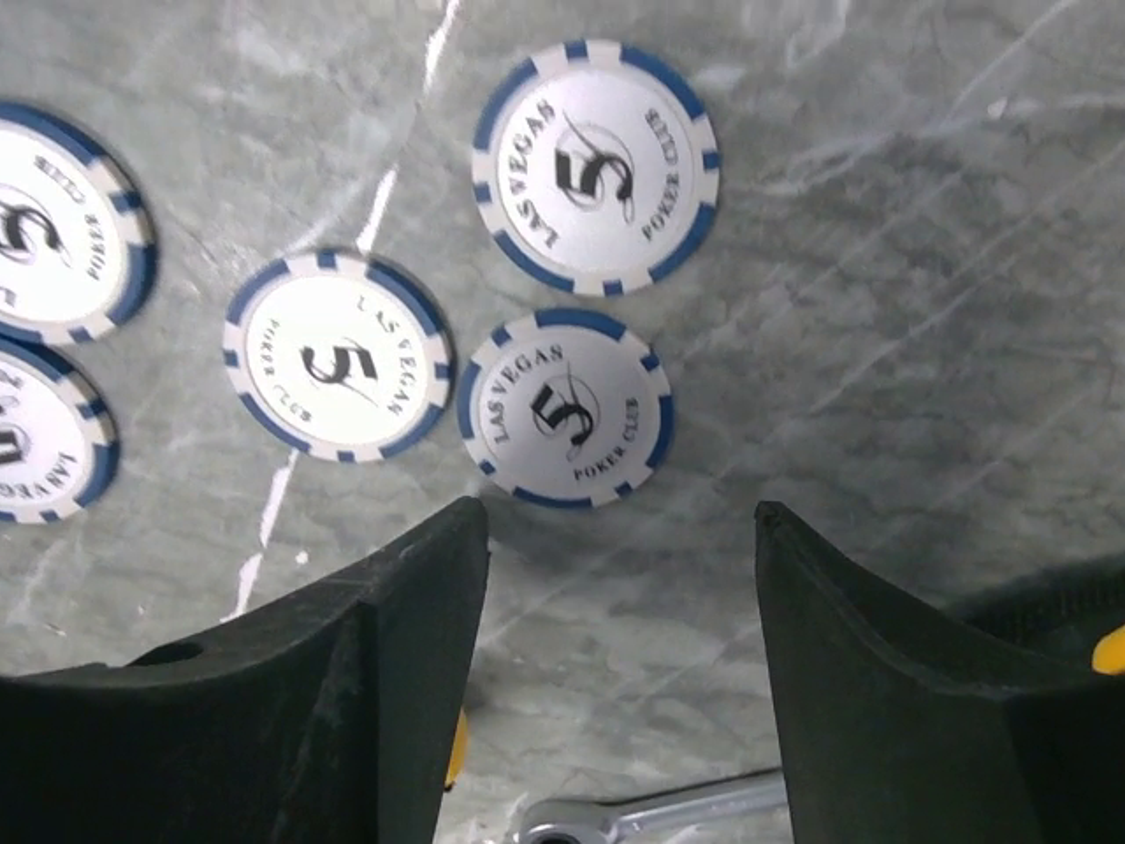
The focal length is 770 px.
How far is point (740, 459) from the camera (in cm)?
14.9
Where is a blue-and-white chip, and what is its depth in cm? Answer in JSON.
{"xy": [593, 139], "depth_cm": 12.2}
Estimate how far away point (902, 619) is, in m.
0.09
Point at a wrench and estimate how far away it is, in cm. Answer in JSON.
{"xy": [573, 813], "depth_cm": 18.7}
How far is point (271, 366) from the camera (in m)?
0.14
